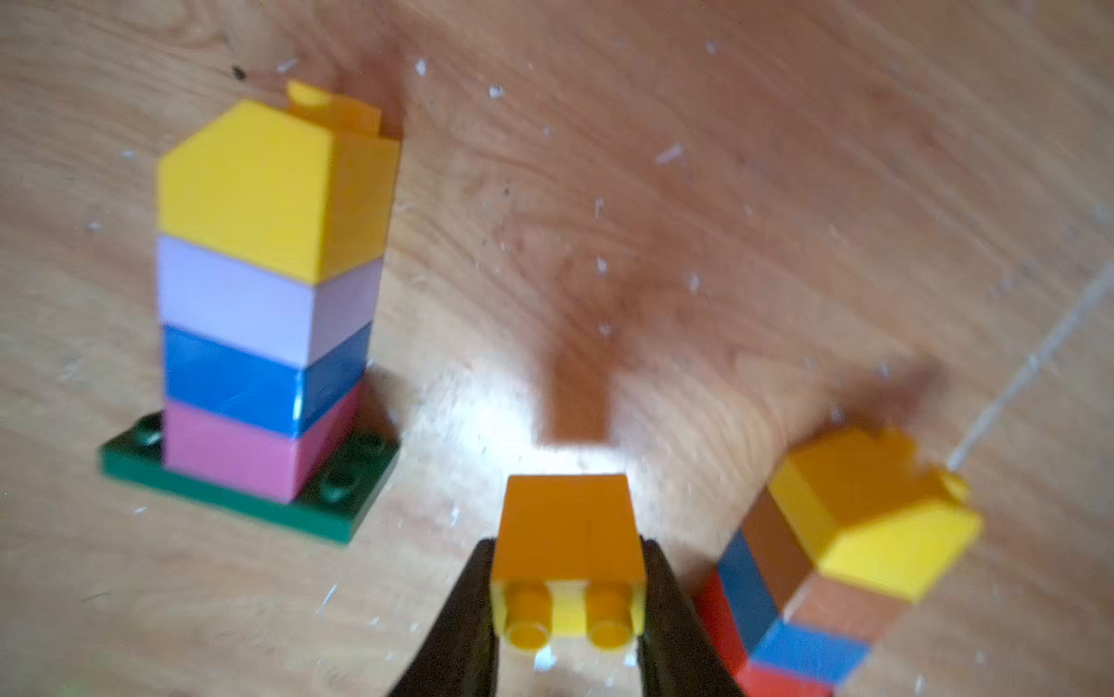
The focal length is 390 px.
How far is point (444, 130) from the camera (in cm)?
9.9
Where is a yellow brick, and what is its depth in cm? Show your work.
Position in the image: (566, 570)
Edge pixels: (493, 563), (642, 561)
Span in pixels = √((642 - 493)² + (563 - 561)²) = 149 px
True span ≈ 3.1 cm
Distance from the camera = focal length × true span / span in pixels = 390 × 3.1 / 149 = 8.1 cm
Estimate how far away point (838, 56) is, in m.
0.09
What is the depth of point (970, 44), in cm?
9.1
